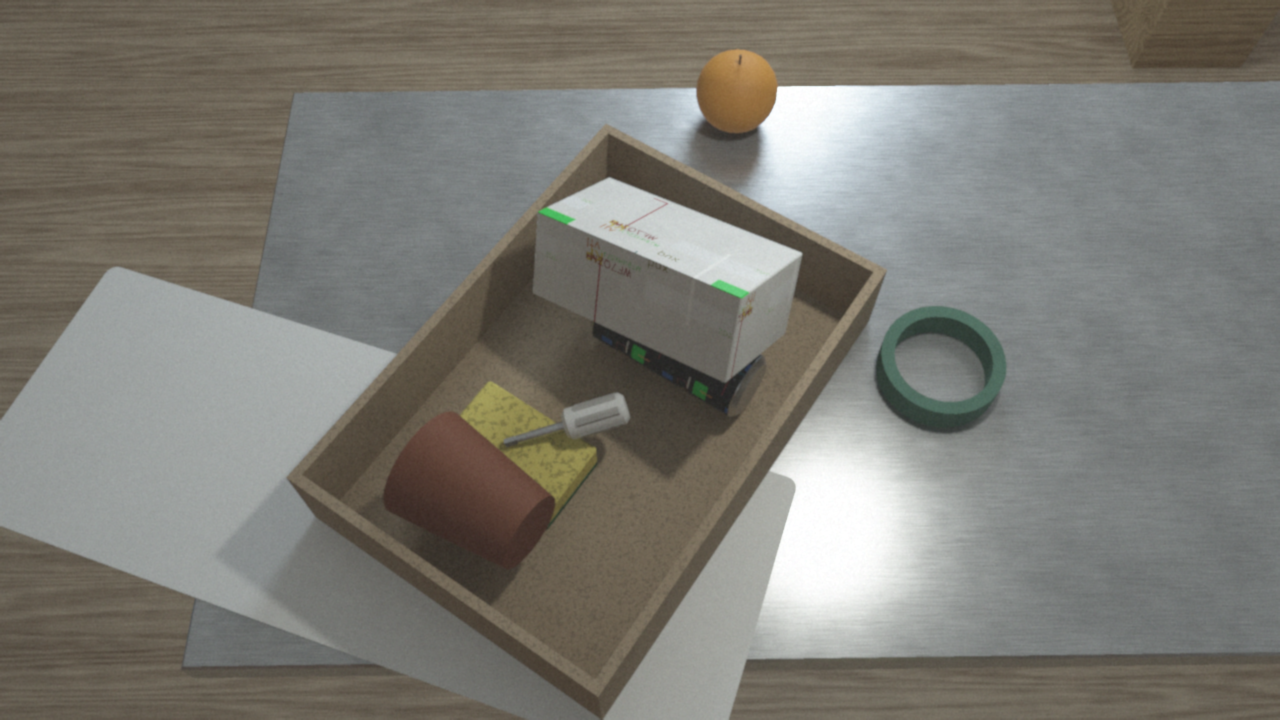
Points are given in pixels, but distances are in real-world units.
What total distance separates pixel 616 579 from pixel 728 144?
41.8 cm

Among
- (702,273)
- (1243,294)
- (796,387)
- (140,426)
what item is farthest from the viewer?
(1243,294)

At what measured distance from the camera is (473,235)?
91.7 centimetres

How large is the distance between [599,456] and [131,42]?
6.138 feet

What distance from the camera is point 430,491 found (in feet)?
2.295

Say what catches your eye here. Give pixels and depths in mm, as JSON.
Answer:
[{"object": "screwdriver", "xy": [582, 420], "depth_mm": 766}]

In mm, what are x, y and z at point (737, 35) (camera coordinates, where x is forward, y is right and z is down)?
(2205, 202, -671)

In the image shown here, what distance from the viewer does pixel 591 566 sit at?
2.522 feet

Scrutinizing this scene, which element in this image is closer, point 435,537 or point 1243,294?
point 435,537

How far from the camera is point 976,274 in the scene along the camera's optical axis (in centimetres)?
89.6

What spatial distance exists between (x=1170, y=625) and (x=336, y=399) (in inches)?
25.12

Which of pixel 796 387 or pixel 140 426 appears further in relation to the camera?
pixel 140 426

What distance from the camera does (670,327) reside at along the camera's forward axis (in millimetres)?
735

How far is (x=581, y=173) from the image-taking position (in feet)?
2.850

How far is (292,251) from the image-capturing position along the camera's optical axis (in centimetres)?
91.0

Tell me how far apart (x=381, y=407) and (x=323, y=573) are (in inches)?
4.97

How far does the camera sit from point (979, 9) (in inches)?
88.19

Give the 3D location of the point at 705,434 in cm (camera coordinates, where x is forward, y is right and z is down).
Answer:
(82.0, 5.0, 5.7)
